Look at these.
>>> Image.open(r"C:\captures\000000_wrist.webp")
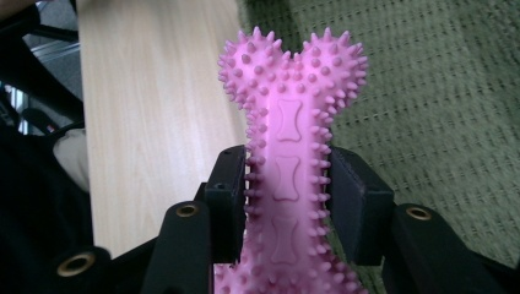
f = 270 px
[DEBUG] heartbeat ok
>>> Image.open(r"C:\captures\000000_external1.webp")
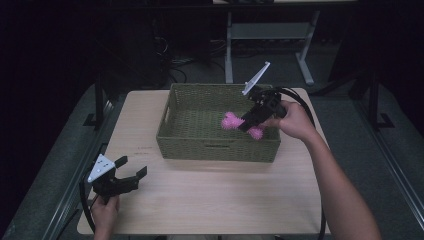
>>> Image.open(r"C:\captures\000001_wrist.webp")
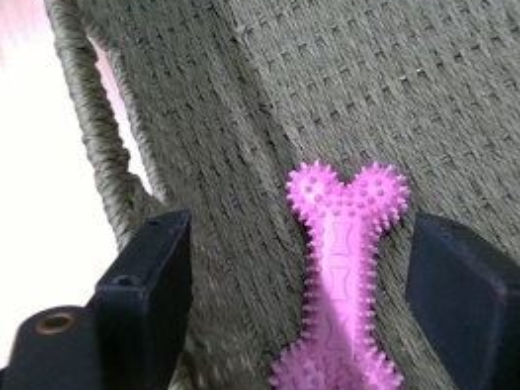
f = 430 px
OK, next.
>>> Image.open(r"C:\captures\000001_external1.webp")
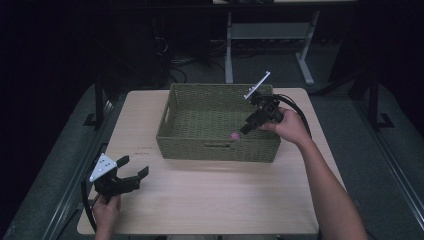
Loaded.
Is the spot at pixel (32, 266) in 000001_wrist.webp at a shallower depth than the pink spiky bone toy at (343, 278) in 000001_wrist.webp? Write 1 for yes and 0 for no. 0
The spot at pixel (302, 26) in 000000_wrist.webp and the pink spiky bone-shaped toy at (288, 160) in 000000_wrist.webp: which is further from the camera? The spot at pixel (302, 26) in 000000_wrist.webp.
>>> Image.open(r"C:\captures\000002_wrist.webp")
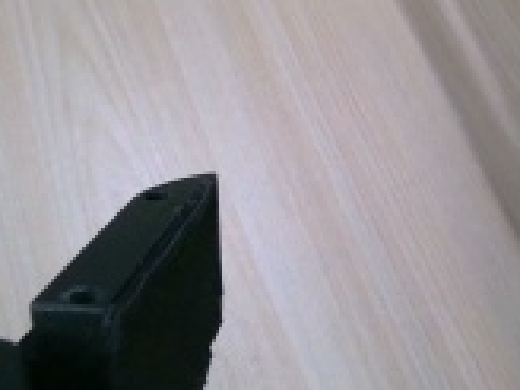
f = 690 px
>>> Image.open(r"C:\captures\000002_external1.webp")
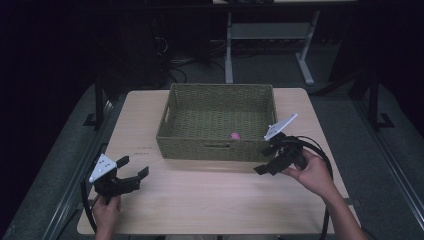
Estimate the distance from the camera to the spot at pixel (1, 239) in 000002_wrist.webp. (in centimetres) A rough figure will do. ~26 cm.
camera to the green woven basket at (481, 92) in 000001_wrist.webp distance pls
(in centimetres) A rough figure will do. ~23 cm.
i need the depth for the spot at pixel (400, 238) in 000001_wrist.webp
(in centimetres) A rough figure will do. ~22 cm.
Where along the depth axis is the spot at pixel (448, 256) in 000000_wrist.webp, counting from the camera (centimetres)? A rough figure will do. ~5 cm.
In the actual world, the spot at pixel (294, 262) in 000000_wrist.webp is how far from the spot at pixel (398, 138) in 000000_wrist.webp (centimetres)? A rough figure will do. ~24 cm.
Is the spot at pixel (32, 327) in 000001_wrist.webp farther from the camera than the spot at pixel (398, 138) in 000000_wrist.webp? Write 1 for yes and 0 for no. 0
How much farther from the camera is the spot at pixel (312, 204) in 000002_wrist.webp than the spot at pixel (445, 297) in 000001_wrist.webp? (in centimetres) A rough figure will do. 14 cm.
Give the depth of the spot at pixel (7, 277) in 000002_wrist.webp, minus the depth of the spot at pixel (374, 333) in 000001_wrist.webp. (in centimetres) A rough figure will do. 5 cm.
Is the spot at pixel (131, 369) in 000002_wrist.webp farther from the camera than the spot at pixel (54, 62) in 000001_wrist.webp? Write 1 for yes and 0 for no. 0
